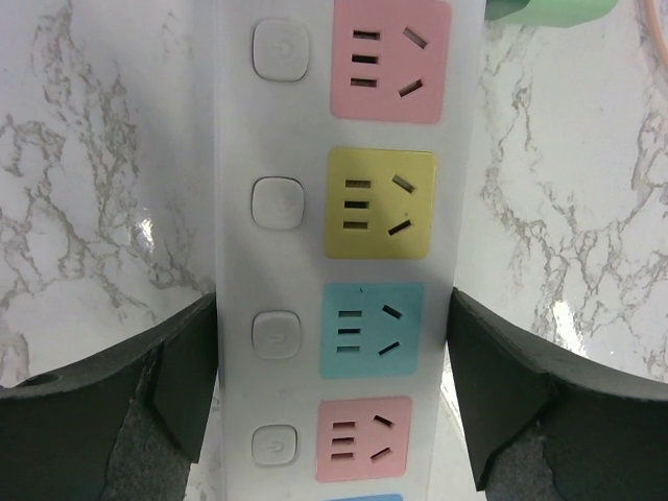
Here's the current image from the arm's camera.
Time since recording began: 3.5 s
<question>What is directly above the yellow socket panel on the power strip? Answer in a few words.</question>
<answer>A pink socket panel</answer>
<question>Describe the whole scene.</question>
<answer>A white power strip with pink, yellow and blue socket panels, each with a white button beside it, lies between two dark gripper fingers. The surface beneath is white with grey marble-like veins. Part of a green object and a thin pinkish cord show near the top right.</answer>
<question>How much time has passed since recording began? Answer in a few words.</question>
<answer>3.5 s</answer>
<question>How far must I translate sideways so my jaws align with the long white power strip at pixel [344, 209], in millimeters? Digits only. Positive means right.</question>
<answer>3</answer>
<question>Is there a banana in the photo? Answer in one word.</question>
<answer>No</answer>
